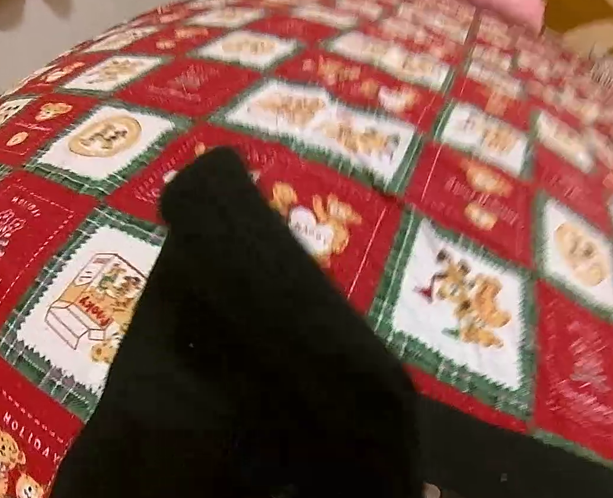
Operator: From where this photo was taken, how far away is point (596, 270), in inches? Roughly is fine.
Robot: 9 inches
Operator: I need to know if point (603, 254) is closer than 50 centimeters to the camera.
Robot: Yep
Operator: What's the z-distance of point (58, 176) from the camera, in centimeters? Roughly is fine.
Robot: 19 centimeters
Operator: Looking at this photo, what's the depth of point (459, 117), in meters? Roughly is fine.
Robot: 0.31 meters
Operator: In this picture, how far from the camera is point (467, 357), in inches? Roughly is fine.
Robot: 6 inches
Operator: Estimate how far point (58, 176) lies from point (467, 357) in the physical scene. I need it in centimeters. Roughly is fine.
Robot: 26 centimeters
